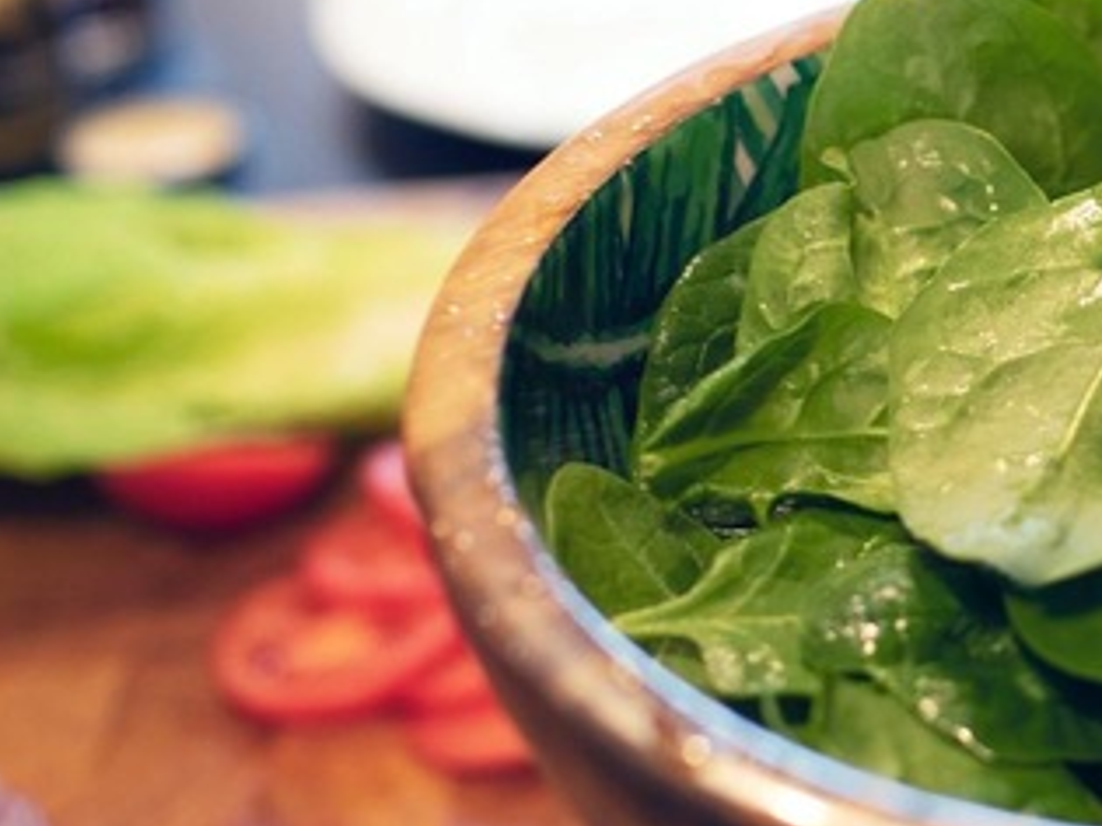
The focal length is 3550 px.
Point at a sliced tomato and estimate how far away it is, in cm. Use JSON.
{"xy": [222, 481], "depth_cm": 78.3}
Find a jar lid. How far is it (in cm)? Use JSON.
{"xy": [155, 141], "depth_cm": 95.0}
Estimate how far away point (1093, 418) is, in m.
0.543
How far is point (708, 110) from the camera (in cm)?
58.5
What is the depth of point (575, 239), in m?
0.562
